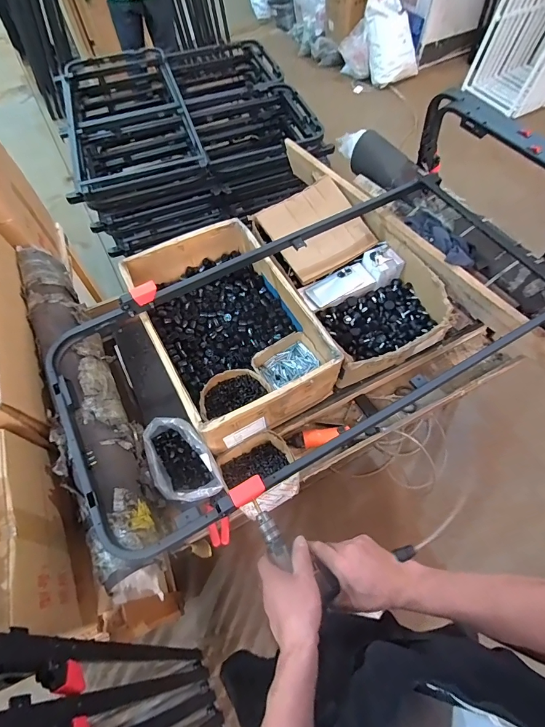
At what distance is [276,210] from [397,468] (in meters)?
1.036

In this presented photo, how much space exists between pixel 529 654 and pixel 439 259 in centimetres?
78.2

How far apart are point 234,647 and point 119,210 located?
5.532ft

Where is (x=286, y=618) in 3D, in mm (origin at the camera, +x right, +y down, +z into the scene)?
(18, 332, 472)

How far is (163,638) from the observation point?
1.178m

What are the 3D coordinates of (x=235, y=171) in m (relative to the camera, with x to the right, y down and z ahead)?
(-0.151, -0.779, 1.475)

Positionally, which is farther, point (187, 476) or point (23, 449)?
point (187, 476)

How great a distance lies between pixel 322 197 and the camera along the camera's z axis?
1057 mm

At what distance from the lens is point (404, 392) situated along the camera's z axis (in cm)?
95.3

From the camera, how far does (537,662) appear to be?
1.370 feet

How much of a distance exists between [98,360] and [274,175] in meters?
1.094

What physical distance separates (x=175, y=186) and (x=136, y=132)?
0.443 meters

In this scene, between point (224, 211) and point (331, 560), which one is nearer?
point (331, 560)

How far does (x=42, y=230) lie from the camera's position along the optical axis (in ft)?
3.565

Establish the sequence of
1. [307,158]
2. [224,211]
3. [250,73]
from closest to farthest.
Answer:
[307,158]
[224,211]
[250,73]

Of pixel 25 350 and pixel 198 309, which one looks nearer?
pixel 25 350

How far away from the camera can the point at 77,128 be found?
1588 mm

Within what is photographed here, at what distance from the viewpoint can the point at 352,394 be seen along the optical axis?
945 mm

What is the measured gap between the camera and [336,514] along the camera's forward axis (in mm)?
1374

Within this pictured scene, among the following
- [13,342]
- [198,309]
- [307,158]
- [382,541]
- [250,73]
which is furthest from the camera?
[250,73]

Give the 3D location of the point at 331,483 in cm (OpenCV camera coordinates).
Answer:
(22.9, 46.8, 141.2)

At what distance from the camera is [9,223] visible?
91.1cm

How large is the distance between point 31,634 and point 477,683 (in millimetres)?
581
